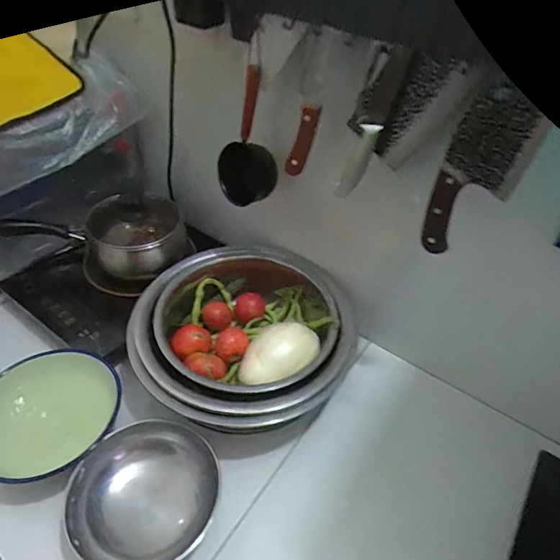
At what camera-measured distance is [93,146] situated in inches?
30.25

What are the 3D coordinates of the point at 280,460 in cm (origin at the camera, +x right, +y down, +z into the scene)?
(0.1, 27.2, 64.8)

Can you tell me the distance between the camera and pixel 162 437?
0.603m

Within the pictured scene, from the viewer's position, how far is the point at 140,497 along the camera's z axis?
56.7 cm

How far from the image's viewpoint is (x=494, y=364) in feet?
2.487

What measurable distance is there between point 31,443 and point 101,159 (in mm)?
502

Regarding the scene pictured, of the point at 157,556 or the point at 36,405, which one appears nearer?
the point at 157,556

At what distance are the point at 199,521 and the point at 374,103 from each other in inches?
22.09

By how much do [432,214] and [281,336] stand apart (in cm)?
29.7

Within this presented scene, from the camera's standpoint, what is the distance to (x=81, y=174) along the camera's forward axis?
0.812m

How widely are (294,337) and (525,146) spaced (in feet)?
1.323

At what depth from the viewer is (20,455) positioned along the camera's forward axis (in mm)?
652

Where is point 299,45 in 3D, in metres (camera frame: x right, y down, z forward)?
(0.023, -0.286, 0.525)

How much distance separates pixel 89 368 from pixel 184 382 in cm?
18.5

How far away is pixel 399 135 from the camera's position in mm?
517

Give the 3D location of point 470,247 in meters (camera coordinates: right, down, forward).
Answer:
(0.304, -0.052, 0.687)

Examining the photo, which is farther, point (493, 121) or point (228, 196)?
point (228, 196)

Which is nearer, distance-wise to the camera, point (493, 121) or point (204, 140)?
point (493, 121)

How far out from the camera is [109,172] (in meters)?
0.848

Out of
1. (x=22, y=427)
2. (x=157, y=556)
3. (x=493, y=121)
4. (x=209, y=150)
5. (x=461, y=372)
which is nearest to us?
(x=493, y=121)

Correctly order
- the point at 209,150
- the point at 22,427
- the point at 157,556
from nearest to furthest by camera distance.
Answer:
the point at 157,556 < the point at 22,427 < the point at 209,150

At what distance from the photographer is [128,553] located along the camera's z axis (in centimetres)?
51.6

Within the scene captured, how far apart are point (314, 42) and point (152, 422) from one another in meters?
0.541
